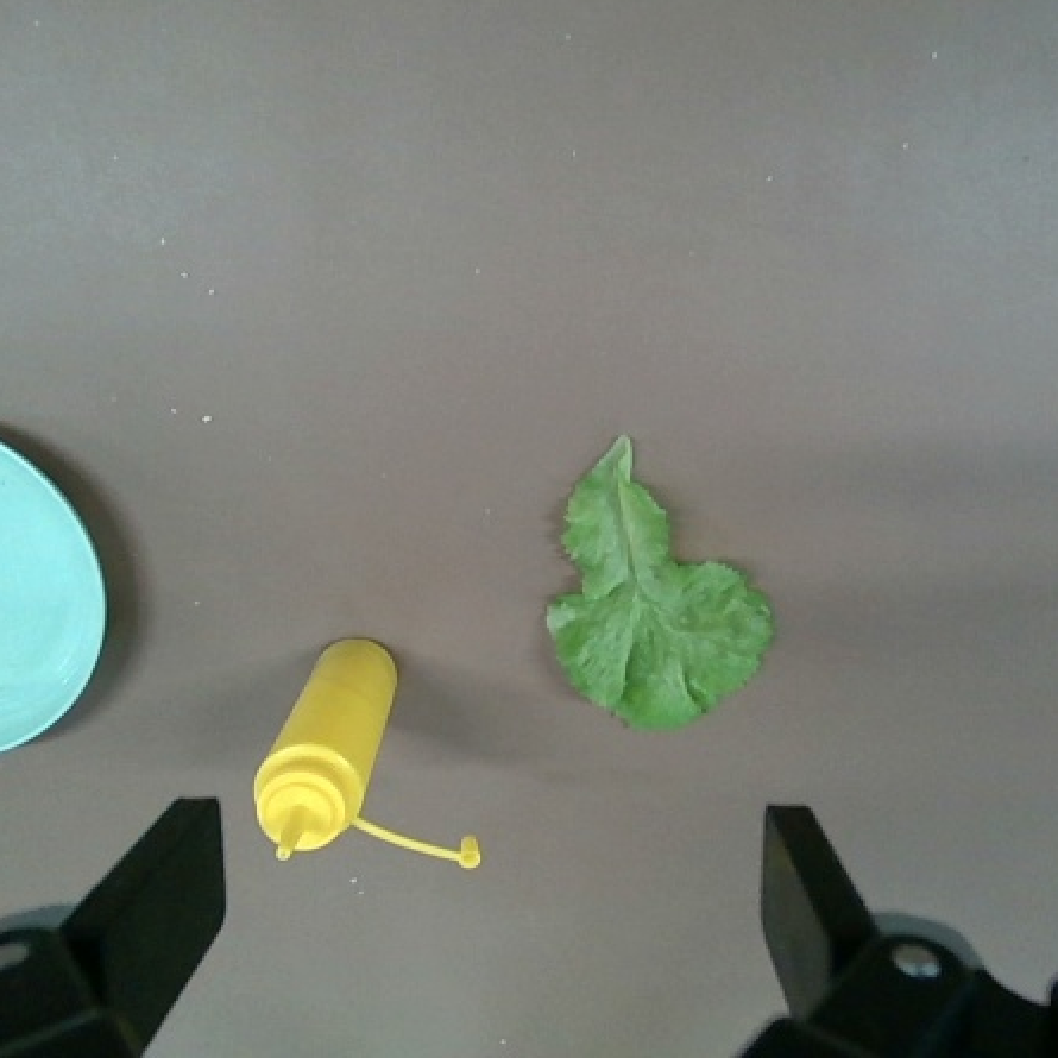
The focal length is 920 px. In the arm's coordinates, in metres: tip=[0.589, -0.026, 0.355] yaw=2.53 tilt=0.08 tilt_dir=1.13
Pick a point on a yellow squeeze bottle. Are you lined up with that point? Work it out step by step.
Yellow squeeze bottle: pixel (315, 771)
Where the gripper would land: (527, 476)
Gap right in the image: about -0.089 m
Gap up in the image: about -0.096 m
Image right, in the arm's axes = (cos(yaw), sin(yaw)) = (cos(2.53), sin(2.53)) = (-0.819, 0.574)
Image up, in the arm's axes = (-sin(yaw), cos(yaw)) = (-0.574, -0.819)
Move = gap right * image right + gap up * image up = -0.089 * (-0.819, 0.574) + (-0.096) * (-0.574, -0.819) = (0.128, 0.028) m
Goal = tip + move = (0.589, -0.026) + (0.128, 0.028) = (0.717, 0.002) m
Distance to move = sqrt(0.128^2 + 0.028^2) = 0.131 m
Lined up (within 0.02 m)? 0.131 >= 0.02, so no
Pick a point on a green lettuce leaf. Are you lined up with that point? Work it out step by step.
Green lettuce leaf: pixel (659, 635)
Where the gripper would land: (527, 476)
Gap right in the image: about 0.073 m
Gap up in the image: about -0.093 m
Image right, in the arm's axes = (cos(yaw), sin(yaw)) = (cos(2.53), sin(2.53)) = (-0.819, 0.574)
Image up, in the arm's axes = (-sin(yaw), cos(yaw)) = (-0.574, -0.819)
Move = gap right * image right + gap up * image up = 0.073 * (-0.819, 0.574) + (-0.093) * (-0.574, -0.819) = (-0.006, 0.118) m
Goal = tip + move = (0.589, -0.026) + (-0.006, 0.118) = (0.583, 0.092) m
Distance to move = sqrt((-0.006)^2 + 0.118^2) = 0.118 m
Lined up (within 0.02 m)? 0.118 >= 0.02, so no
